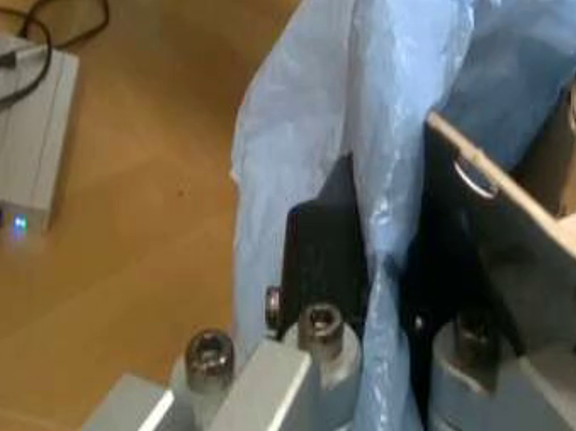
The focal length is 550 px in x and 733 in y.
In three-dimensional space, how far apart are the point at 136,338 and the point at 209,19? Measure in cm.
~58.8 centimetres
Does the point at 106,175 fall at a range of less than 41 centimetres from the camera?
no
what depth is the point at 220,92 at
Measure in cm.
~114.1 centimetres
